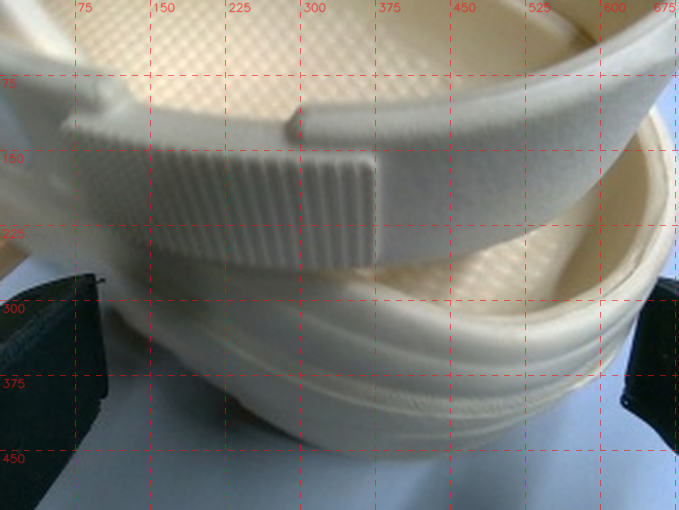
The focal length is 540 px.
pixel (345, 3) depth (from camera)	16 cm
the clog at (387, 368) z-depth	7 cm
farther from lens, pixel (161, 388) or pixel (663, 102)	pixel (663, 102)
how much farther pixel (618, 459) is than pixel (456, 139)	7 cm
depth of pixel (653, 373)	8 cm
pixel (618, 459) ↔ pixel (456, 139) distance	10 cm
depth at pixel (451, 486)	12 cm
